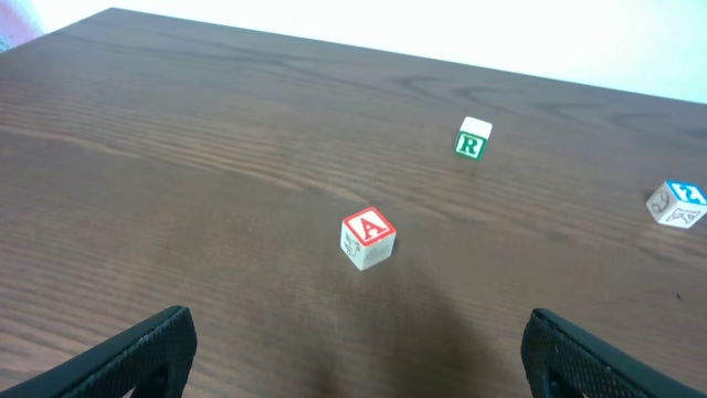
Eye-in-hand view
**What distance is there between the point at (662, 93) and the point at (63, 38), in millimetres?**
919

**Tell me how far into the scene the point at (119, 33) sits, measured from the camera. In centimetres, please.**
55.1

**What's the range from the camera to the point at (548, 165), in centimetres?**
39.0

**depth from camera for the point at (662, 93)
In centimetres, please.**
56.2

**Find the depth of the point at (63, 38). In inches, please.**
20.6

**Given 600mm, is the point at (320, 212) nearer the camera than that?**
Yes.

